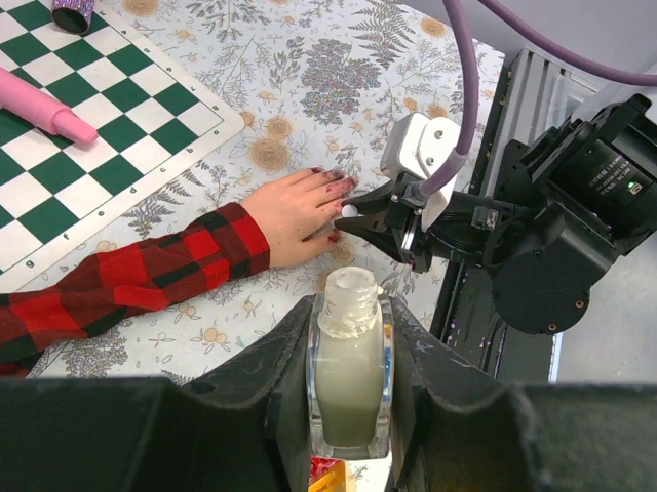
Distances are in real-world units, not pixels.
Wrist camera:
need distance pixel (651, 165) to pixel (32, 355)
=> 48 centimeters
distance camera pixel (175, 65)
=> 54 centimeters
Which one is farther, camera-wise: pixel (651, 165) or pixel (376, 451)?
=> pixel (651, 165)
